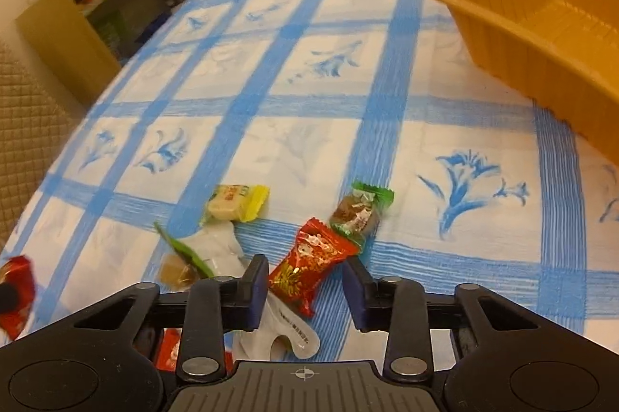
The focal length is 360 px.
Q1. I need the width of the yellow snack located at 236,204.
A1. 0.9 inches.

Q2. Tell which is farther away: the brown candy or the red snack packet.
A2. The brown candy.

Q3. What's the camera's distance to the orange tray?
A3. 6.0 inches.

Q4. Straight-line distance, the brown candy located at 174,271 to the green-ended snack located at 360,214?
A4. 4.6 inches.

